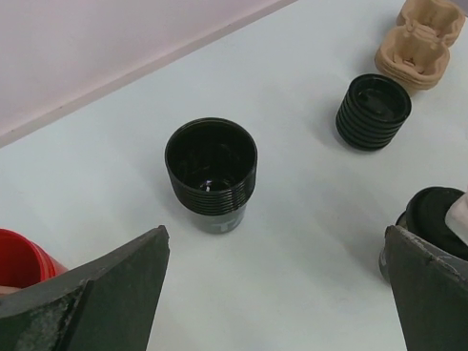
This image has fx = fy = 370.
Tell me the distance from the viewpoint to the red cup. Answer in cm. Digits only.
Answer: 33.4
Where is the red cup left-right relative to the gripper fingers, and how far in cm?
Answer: 24.5 left
